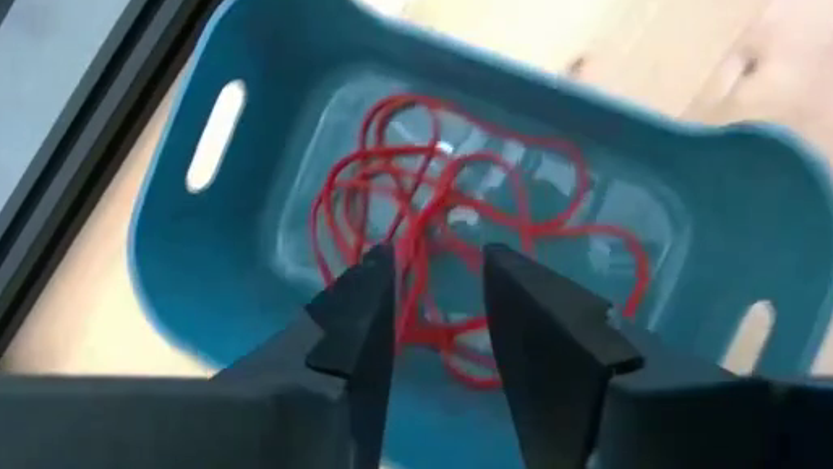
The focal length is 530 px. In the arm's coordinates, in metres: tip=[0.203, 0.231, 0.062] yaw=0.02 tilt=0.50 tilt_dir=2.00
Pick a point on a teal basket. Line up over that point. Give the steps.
Teal basket: pixel (725, 197)
Spot straight below the gripper: (468, 263)
Gap right in the image: about 0.071 m
Gap up in the image: about 0.019 m
Image right, in the arm's axes = (cos(yaw), sin(yaw)) = (cos(0.02), sin(0.02)) = (1.000, 0.020)
Image up, in the arm's axes = (-sin(yaw), cos(yaw)) = (-0.020, 1.000)
Move = gap right * image right + gap up * image up = 0.071 * (1.000, 0.020) + 0.019 * (-0.020, 1.000) = (0.071, 0.020) m
Target = tip + move = (0.203, 0.231) + (0.071, 0.020) = (0.274, 0.251) m
Distance to move = sqrt(0.071^2 + 0.020^2) = 0.074 m
Lined up before the move (within 0.02 m)? 0.074 >= 0.02, so no
